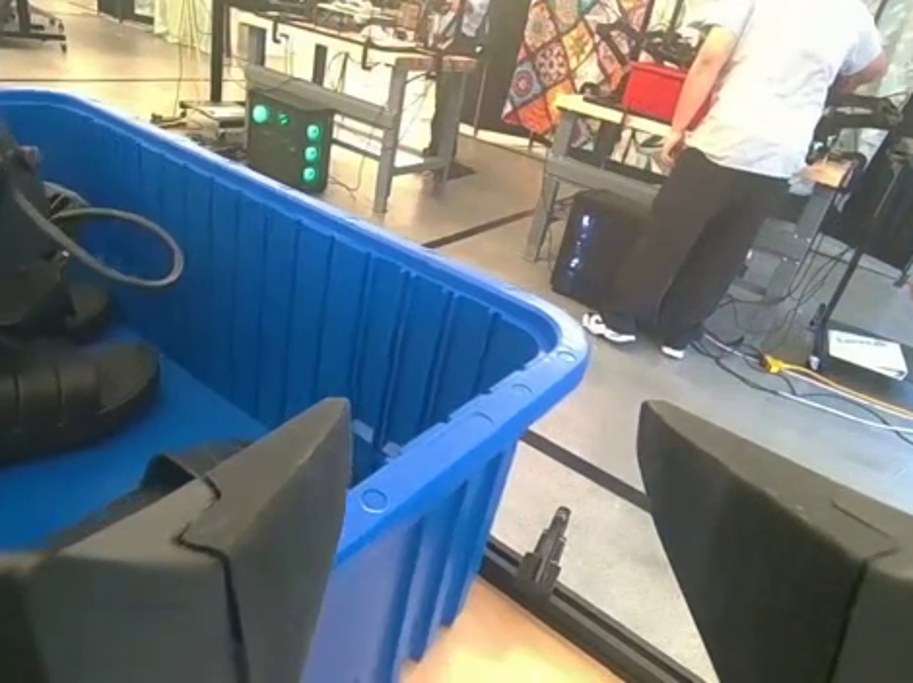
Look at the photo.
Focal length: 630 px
Input: how far forward must the claw go to be level with the bin at pixel (315, 311)
(Unit: centimetres) Just the number.
Output: 31.8
Input: Whether the bin at pixel (315, 311) is to the gripper's right. Return a boolean.
Output: false
